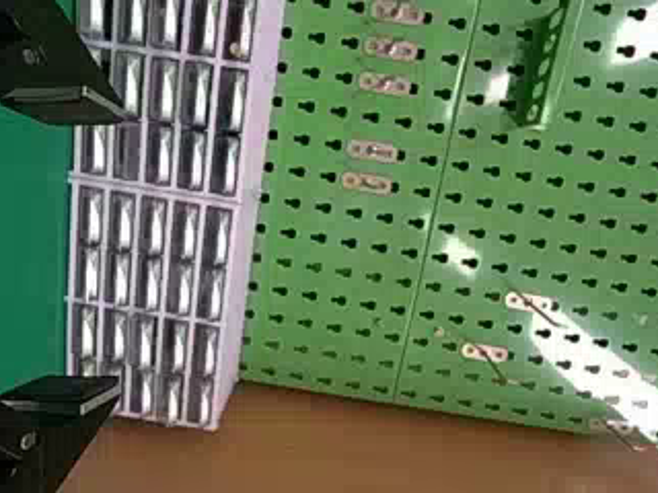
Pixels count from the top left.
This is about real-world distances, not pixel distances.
What is the Euclidean distance between pixel (x=93, y=350) and pixel (x=500, y=372)?

About 71.7 cm.

What depth does the camera see pixel (x=500, y=372) at?

About 85.0 cm.

If you measured from the camera, would pixel (x=404, y=270) or pixel (x=93, y=350) be closer?

Pixel (x=93, y=350).

